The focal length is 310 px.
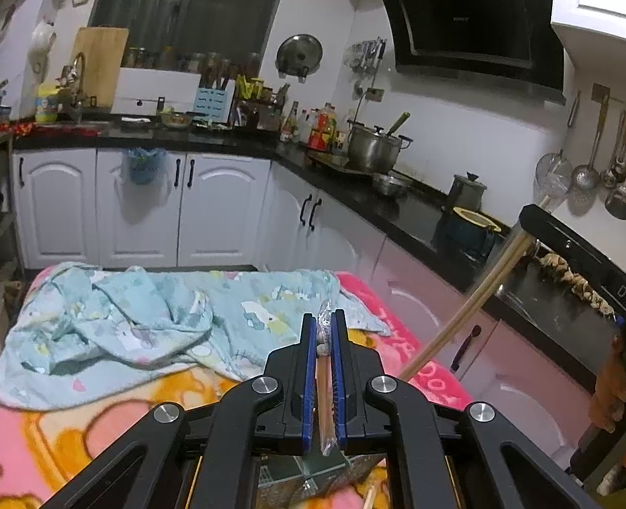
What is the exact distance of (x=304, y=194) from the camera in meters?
1.215

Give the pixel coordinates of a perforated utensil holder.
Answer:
(313,481)

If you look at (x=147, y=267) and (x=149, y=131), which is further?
(x=147, y=267)

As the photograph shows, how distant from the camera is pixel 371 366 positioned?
0.091 meters

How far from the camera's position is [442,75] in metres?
1.215

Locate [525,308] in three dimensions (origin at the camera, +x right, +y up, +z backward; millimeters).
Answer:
(421, -109, -513)

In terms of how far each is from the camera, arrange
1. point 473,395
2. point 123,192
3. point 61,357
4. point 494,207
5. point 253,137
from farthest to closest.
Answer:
1. point 253,137
2. point 123,192
3. point 494,207
4. point 473,395
5. point 61,357

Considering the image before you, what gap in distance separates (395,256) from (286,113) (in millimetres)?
1390

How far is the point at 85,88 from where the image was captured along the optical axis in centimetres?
118.4

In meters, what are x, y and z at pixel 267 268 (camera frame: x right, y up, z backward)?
(-0.223, -0.066, -1.534)

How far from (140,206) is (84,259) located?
403 millimetres

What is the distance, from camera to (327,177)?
1.109 meters

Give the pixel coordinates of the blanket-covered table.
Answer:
(38,456)

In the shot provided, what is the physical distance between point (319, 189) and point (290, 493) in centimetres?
98.1

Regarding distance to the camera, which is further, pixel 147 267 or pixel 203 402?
pixel 147 267

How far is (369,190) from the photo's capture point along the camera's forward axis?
1060mm

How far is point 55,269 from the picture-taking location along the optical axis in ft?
1.585

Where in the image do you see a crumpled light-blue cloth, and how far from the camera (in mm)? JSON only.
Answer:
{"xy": [140, 324], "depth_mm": 441}

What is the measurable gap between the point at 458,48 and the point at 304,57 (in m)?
1.040

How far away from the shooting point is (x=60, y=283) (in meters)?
0.463
